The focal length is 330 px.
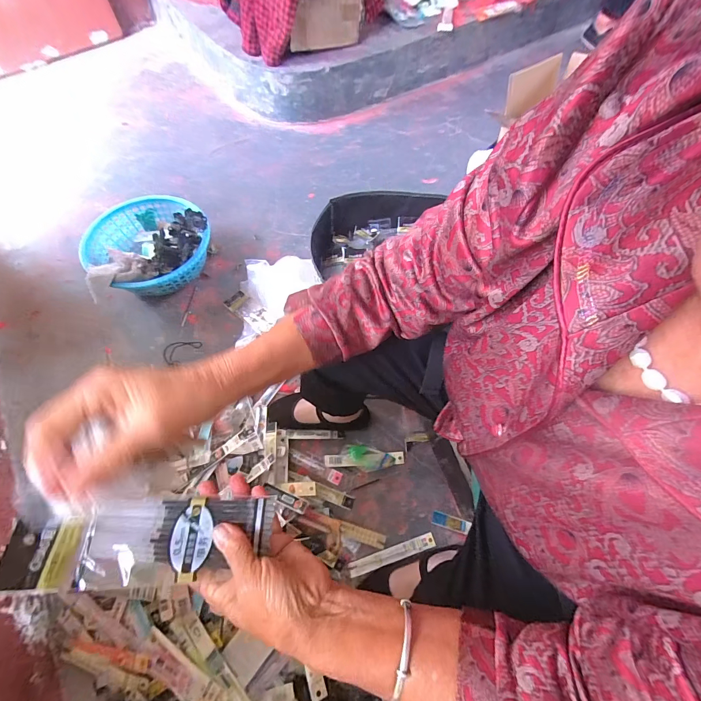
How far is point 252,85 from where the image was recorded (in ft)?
4.282

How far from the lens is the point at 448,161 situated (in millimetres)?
1279

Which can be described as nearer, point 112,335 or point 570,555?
point 570,555

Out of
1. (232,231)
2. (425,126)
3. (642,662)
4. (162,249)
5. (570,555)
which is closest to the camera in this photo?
(642,662)

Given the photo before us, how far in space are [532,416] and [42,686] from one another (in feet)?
2.884

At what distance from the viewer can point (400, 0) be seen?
153.9 cm

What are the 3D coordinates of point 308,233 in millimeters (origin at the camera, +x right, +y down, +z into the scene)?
(-135, -380, 1081)

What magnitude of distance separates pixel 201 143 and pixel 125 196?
367 millimetres

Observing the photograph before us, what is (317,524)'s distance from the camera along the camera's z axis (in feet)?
2.248

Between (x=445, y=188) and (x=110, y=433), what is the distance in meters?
1.273

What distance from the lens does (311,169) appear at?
1.227 m

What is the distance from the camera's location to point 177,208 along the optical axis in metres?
1.012

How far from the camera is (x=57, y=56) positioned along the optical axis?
1.557 metres

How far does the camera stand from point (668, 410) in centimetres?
13.9

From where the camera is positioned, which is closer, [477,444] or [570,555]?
[570,555]

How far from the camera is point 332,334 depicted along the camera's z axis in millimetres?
310

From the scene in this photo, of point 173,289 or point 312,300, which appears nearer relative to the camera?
point 312,300

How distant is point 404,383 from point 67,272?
1109mm

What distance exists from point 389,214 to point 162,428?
0.897 m

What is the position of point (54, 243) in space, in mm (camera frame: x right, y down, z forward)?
(-946, -342, 1068)

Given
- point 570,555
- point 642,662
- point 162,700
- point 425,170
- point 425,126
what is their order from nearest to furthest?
1. point 642,662
2. point 570,555
3. point 162,700
4. point 425,170
5. point 425,126

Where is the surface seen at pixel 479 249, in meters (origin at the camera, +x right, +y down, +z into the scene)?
(0.094, -0.073, 0.242)

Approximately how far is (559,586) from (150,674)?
2.322 ft
